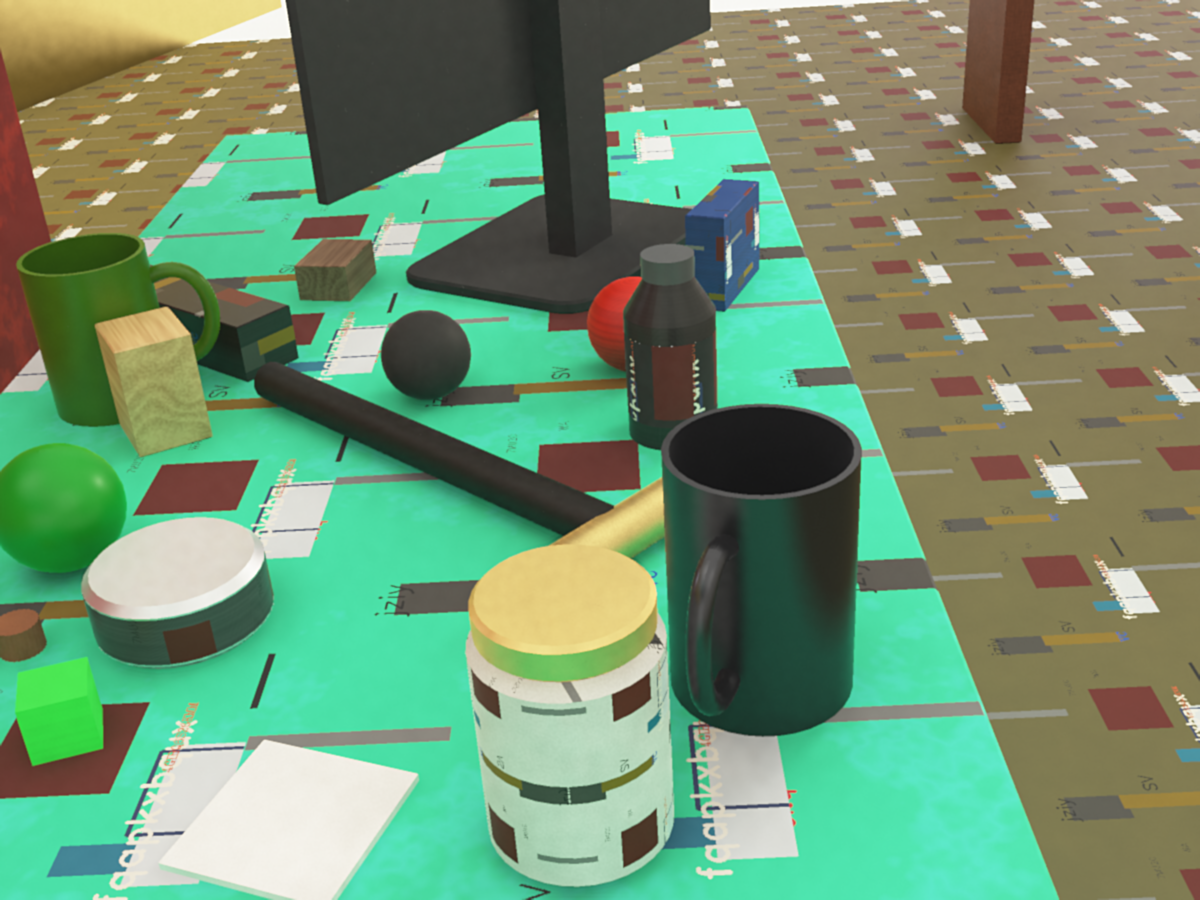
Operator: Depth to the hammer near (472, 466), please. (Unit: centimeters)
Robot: About 73.5 cm.
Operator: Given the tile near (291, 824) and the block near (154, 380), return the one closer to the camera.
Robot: The tile.
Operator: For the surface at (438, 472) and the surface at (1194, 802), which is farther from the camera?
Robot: The surface at (1194, 802).
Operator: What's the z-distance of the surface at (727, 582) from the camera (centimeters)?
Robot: About 53.0 cm.
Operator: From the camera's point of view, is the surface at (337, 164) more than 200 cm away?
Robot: Nope.
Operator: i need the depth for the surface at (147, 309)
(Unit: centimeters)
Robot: About 84.7 cm.
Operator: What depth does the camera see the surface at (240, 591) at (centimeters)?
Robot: About 62.8 cm.
